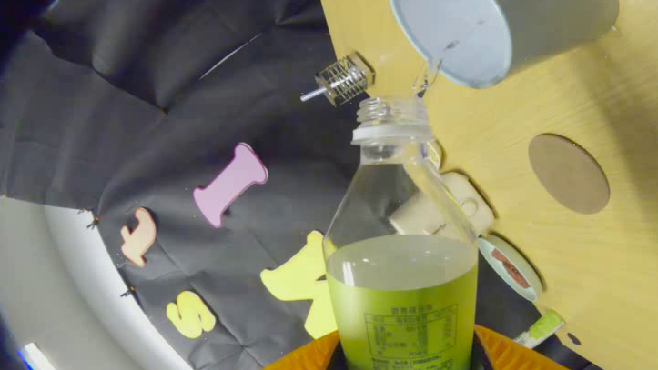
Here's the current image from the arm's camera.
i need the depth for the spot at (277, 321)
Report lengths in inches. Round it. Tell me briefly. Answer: The camera sees the spot at (277, 321) at a depth of 35in.
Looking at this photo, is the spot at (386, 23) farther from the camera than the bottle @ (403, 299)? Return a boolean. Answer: true
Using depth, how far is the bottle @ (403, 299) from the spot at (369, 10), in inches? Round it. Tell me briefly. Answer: The Euclidean distance from the bottle @ (403, 299) to the spot at (369, 10) measures 16in.
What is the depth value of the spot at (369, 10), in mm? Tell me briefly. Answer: The spot at (369, 10) has a depth from the camera of 340mm.
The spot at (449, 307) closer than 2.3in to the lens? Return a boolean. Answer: false
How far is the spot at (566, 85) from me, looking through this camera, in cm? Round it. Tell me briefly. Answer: The estimated depth of the spot at (566, 85) from the camera is 16cm.
